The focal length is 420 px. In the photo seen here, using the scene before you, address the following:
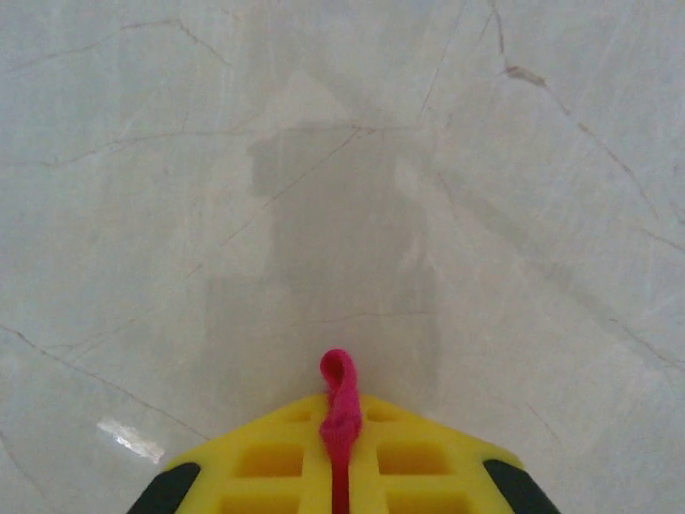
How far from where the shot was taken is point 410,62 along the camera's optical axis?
8.3 cm

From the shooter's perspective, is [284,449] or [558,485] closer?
[284,449]

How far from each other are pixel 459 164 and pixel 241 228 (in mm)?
47

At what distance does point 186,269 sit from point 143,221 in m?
0.01

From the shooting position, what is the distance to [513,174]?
8.8 centimetres

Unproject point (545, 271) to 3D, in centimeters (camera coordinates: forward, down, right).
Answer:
(9.2, 0.3, 4.6)

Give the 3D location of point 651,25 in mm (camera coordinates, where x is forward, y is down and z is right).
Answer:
(83, -46, 63)

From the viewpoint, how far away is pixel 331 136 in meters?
0.09

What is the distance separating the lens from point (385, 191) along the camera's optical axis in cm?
8.7

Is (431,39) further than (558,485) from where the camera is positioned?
No

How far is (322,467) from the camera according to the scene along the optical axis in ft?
0.20

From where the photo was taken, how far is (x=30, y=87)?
0.266 ft

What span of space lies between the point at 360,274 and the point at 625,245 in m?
0.06

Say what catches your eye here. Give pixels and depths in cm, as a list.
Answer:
- bright red cloth t-shirt (340, 391): 7.8 cm

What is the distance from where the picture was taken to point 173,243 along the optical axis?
0.09 meters

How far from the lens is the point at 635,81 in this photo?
85 millimetres

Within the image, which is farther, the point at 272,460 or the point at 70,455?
the point at 70,455

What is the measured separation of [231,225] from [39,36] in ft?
0.17
